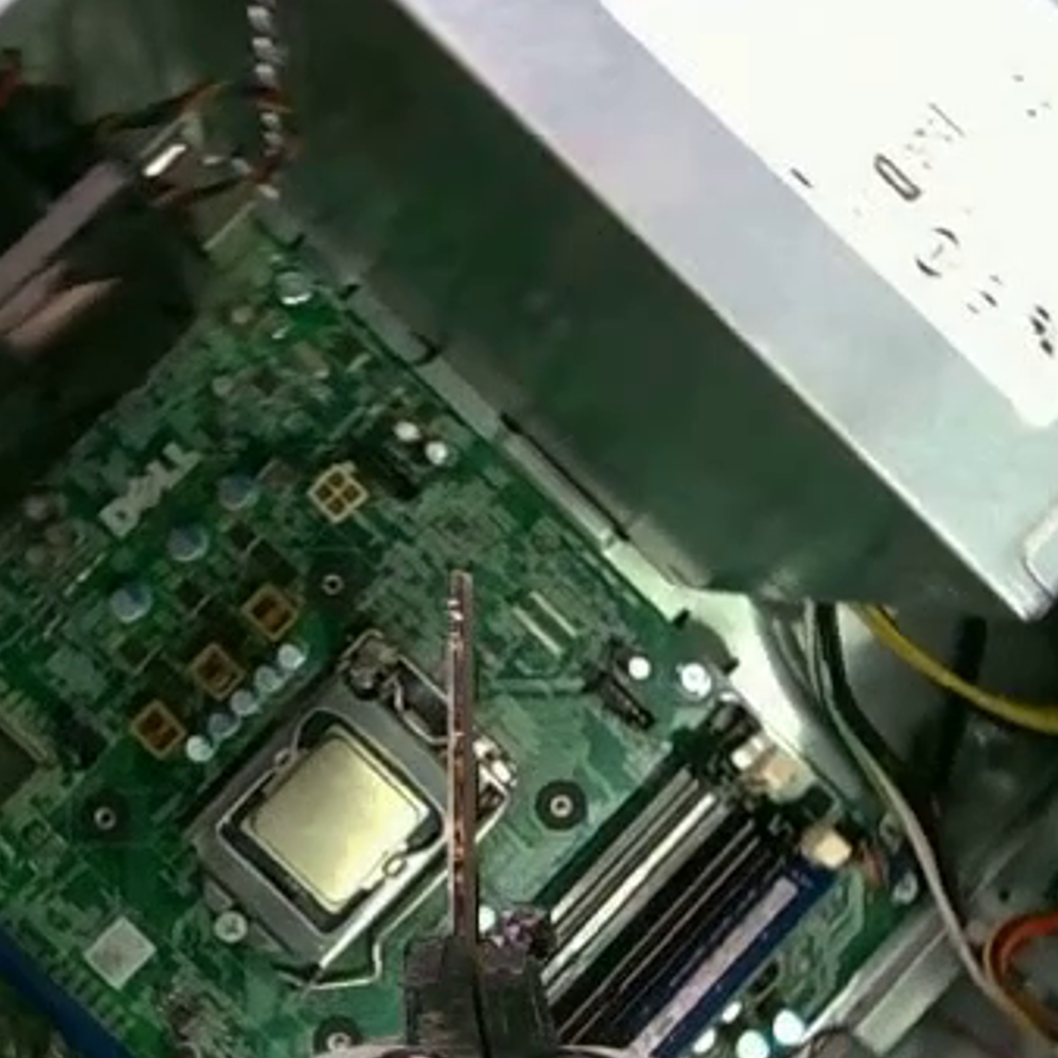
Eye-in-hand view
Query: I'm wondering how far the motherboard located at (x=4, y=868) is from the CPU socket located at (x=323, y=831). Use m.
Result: 0.074
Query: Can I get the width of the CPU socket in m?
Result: 0.057
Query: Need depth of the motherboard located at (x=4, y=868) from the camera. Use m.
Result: 0.284
